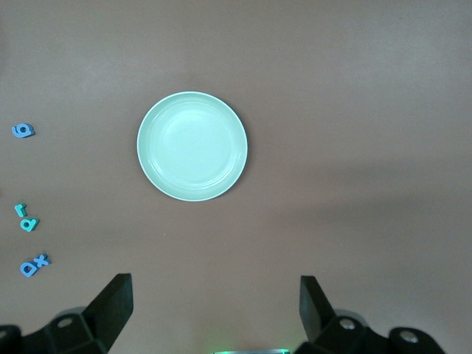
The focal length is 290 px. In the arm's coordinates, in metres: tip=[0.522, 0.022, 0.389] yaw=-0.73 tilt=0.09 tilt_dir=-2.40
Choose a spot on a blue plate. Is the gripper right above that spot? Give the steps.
Blue plate: pixel (192, 140)
Going straight down, the gripper lands at: (231, 168)
Offset right in the picture ≈ -0.072 m
Offset up in the picture ≈ 0.052 m
Picture right, in the arm's axes = (cos(yaw), sin(yaw)) = (cos(-0.73), sin(-0.73)) = (0.745, -0.667)
Picture up, in the arm's axes = (-sin(yaw), cos(yaw)) = (0.667, 0.745)
Move = offset right · picture right + offset up · picture up = -0.072 · (0.745, -0.667) + 0.052 · (0.667, 0.745) = (-0.019, 0.087) m
Goal = tip + move = (0.522, 0.022) + (-0.019, 0.087) = (0.503, 0.109) m
Distance to move = √((-0.019)² + 0.087²) = 0.089 m
Lined up (within 0.02 m)? 0.089 ≥ 0.02, so no
